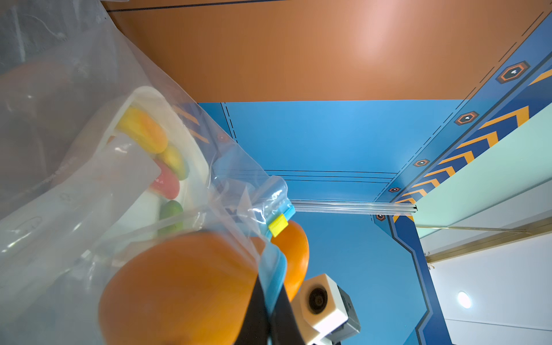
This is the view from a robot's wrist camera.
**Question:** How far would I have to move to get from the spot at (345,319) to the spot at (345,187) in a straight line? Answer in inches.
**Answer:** 29.1 inches

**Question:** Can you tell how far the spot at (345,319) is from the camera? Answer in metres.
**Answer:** 0.153 metres

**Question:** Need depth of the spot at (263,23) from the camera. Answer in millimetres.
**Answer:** 362 millimetres

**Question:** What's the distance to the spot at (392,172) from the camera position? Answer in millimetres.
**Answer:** 718 millimetres

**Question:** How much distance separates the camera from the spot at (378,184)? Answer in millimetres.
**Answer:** 795 millimetres

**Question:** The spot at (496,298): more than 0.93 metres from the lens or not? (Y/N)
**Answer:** Y

